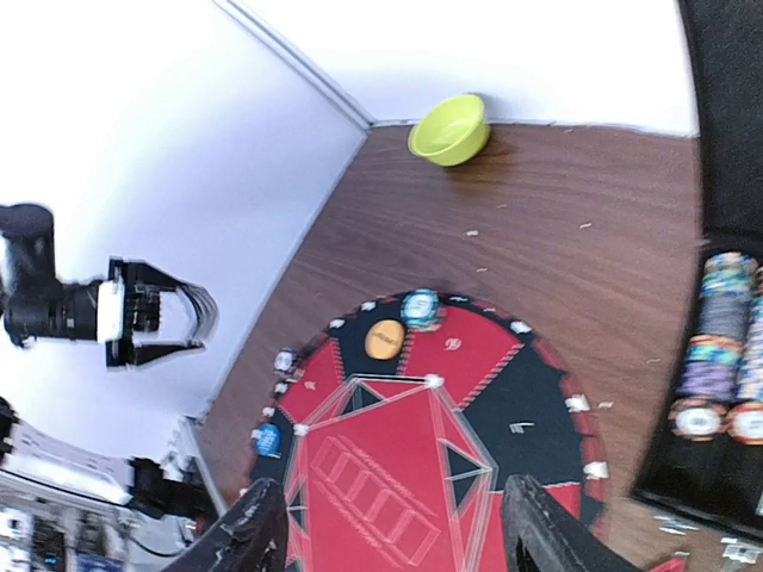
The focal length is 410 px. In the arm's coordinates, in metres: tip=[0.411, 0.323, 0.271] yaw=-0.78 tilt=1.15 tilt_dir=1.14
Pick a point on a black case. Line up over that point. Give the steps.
Black case: at (706, 483)
Going straight down, the gripper lands at: (593, 501)
Gap right in the image ≈ 0.089 m
Gap up in the image ≈ -0.010 m, after correcting for the viewing angle (in raw pixels, the point is above the landing spot)
Image right, in the arm's axes = (cos(yaw), sin(yaw)) = (cos(-0.78), sin(-0.78)) = (0.711, -0.703)
Image up, in the arm's axes = (-sin(yaw), cos(yaw)) = (0.703, 0.711)
Move = gap right × image right + gap up × image up = 0.089 × (0.711, -0.703) + (-0.010) × (0.703, 0.711) = (0.056, -0.070) m
Target = tip + move = (0.411, 0.323) + (0.056, -0.070) = (0.467, 0.253) m
Length of the move = √(0.056² + (-0.070)²) = 0.090 m
Lined up already (within 0.02 m)? 0.090 ≥ 0.02, so no
